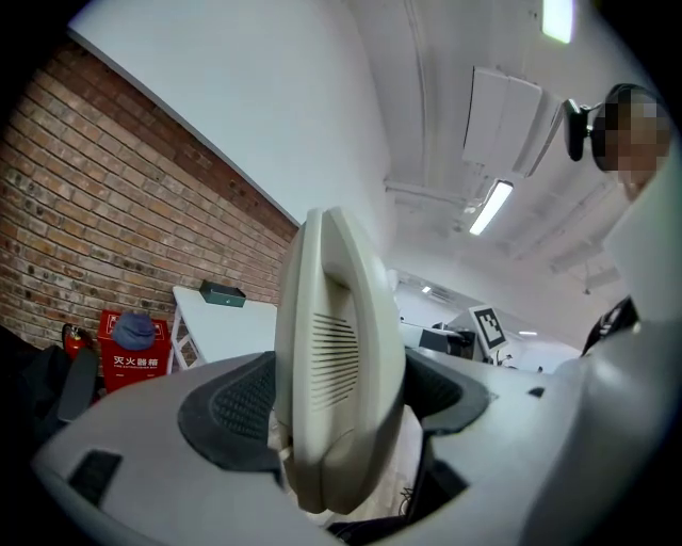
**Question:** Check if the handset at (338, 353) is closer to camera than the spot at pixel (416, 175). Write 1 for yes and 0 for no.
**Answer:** 1

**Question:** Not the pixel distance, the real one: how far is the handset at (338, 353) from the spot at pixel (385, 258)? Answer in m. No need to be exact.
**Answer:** The distance of the handset at (338, 353) from the spot at pixel (385, 258) is about 3.70 metres.

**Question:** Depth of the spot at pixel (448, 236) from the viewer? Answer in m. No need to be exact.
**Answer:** The spot at pixel (448, 236) has a depth from the camera of 3.09 metres.

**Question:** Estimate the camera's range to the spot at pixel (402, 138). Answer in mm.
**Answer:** The spot at pixel (402, 138) lies at roughly 1618 millimetres from the camera.

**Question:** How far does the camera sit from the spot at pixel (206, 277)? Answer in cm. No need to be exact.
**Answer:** The spot at pixel (206, 277) appears at a camera distance of 78 centimetres.

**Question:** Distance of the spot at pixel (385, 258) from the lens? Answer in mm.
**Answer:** Seen from the camera, the spot at pixel (385, 258) lies at a depth of 3607 millimetres.

